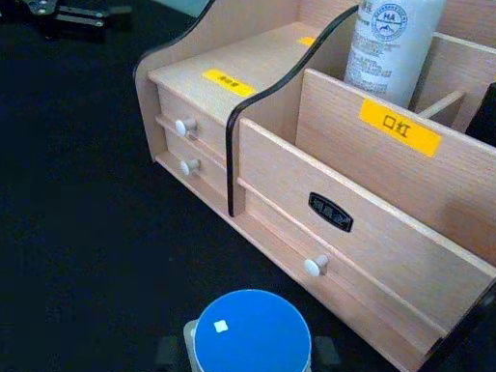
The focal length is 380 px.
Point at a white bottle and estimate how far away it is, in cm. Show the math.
Pixel: (395, 27)
Edges: (355, 27), (427, 53)
Size in the image = √((427 − 355)² + (53 − 27)²) = 77 px
Actual size ≈ 4.4 cm
Distance from the camera = focal length × actual size / size in the image = 380 × 4.4 / 77 = 21.7 cm
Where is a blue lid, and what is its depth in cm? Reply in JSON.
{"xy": [253, 343], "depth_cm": 17.7}
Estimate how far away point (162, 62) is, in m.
0.30
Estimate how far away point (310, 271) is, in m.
0.24
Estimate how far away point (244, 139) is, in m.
0.24
